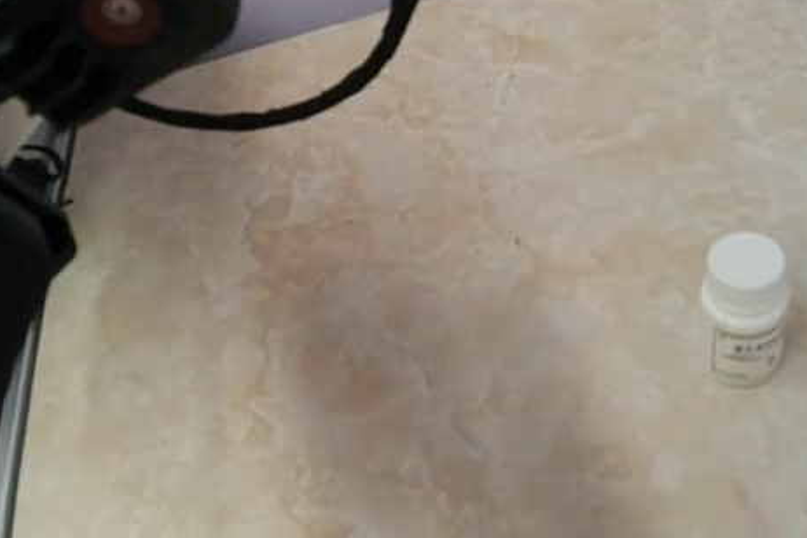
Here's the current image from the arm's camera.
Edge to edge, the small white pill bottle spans 3.1 centimetres.
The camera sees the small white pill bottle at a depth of 30.5 centimetres.
